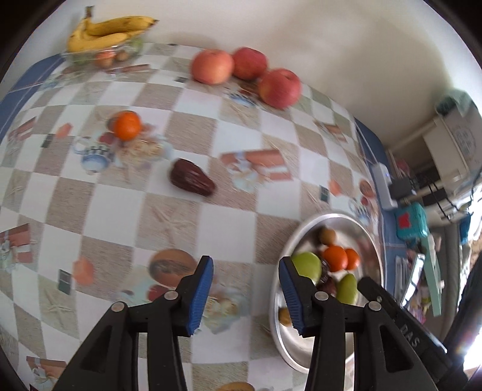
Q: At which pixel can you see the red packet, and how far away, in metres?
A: Not in this picture
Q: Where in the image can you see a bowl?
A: 294,241
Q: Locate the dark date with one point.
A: 191,178
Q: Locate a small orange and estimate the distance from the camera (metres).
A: 127,125, 0.166 meters
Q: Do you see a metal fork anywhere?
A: No
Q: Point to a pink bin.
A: Not in the image
